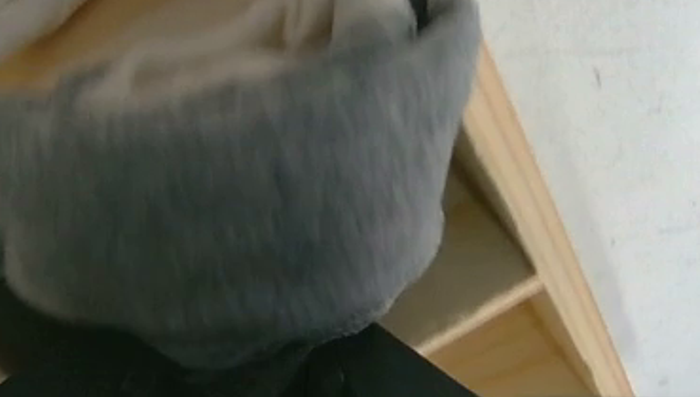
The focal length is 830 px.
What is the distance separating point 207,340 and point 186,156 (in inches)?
0.96

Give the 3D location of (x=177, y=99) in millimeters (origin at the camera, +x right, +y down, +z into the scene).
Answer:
(-20, -11, 92)

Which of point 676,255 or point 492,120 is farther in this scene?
point 676,255

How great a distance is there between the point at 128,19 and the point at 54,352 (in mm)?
43

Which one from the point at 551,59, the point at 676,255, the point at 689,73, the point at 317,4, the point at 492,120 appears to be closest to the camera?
the point at 317,4

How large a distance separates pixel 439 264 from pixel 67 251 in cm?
5.9

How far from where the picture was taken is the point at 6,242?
0.097 m

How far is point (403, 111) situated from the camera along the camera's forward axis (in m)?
0.093

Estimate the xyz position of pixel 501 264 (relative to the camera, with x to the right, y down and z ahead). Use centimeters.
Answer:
(2.3, 1.0, 13.0)

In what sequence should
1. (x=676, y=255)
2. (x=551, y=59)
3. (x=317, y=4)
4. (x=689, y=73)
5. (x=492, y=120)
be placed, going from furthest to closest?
(x=676, y=255) → (x=689, y=73) → (x=551, y=59) → (x=492, y=120) → (x=317, y=4)

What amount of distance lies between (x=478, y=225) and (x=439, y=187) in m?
0.033

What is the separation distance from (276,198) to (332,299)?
1.5 centimetres

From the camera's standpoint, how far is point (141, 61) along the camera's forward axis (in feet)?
0.314

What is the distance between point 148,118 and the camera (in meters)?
0.092

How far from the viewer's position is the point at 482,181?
0.125 m

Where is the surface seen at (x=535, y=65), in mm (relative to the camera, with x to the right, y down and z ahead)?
(40, -29, 184)

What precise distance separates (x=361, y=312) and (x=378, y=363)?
0.011 meters

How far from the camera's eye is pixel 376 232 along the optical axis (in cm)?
9.7

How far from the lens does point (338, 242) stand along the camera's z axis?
0.316ft

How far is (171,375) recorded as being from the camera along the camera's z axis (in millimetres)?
85

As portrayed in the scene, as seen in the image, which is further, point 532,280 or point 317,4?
point 532,280

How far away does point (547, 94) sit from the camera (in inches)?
7.55
